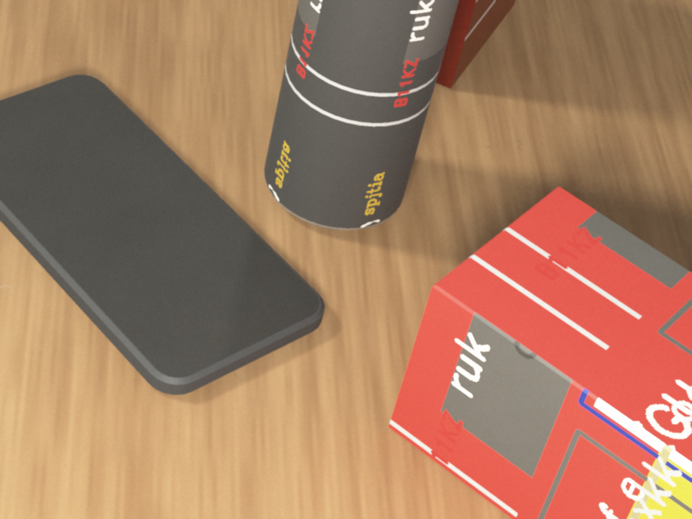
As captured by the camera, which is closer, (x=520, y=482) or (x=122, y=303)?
(x=520, y=482)

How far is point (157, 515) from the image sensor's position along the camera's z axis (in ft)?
1.730

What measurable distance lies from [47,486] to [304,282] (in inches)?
4.78

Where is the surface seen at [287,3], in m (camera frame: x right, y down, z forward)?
(-0.025, -0.107, 0.729)

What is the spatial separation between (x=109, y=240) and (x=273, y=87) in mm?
121

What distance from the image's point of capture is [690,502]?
1.632ft

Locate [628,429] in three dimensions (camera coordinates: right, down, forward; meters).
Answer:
(0.082, 0.049, 0.499)

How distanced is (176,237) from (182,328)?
0.043 meters

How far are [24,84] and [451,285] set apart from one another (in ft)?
0.717

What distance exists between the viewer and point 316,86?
0.590m

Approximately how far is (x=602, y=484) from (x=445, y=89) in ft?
0.775

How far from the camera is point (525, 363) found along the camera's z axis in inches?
20.23

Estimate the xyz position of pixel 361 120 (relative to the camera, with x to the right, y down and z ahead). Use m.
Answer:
(0.005, -0.047, 0.593)

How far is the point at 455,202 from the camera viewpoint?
2.156 ft

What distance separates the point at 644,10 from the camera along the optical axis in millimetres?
776

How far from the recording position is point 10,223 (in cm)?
59.8

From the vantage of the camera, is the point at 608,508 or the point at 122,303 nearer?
the point at 608,508

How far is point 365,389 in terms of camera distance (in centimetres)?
58.0

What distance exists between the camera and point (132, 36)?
694 millimetres
